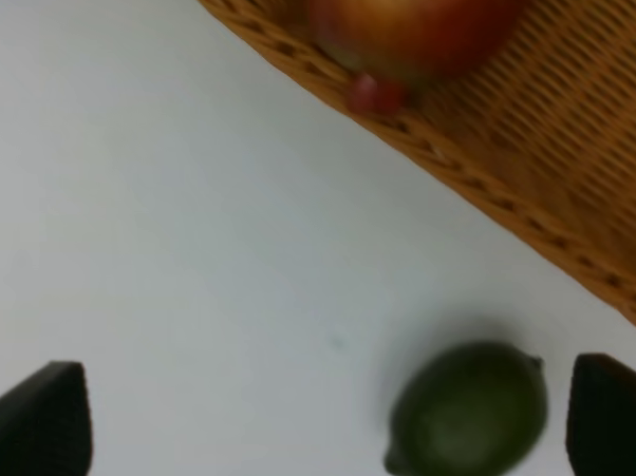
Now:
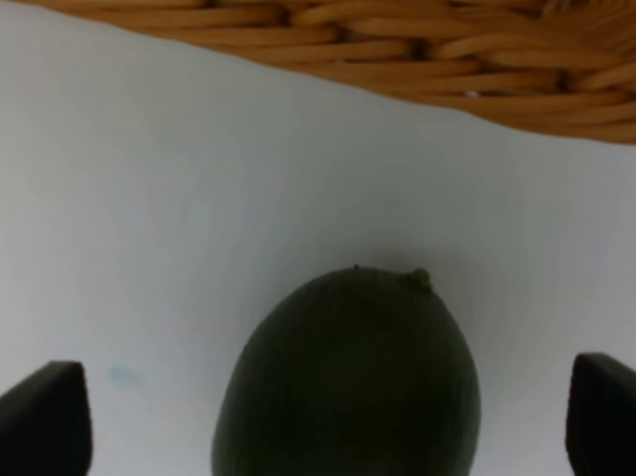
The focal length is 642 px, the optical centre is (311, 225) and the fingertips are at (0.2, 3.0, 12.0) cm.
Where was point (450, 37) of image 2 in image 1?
[628, 281]
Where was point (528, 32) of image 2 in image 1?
out of view
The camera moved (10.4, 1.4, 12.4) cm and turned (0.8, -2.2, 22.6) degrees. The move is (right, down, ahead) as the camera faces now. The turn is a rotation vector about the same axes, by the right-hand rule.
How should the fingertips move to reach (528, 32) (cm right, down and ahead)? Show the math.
Match in image 1: out of view, so can't triangulate
Estimated depth ≈ 17.0 cm
Right of the camera = (x - centre x) · depth / focal length = (528 - 311) · 17.0 / 642 = 5.7 cm
Down from the camera = (y - centre y) · depth / focal length = (32 - 225) · 17.0 / 642 = -5.1 cm
Offset = (right, down, depth) - fingertips = (5.7, -5.1, 17.0) - (0.2, 3.0, 12.0) = (5.5, -8.1, 5.0) cm
Between the fingers? no
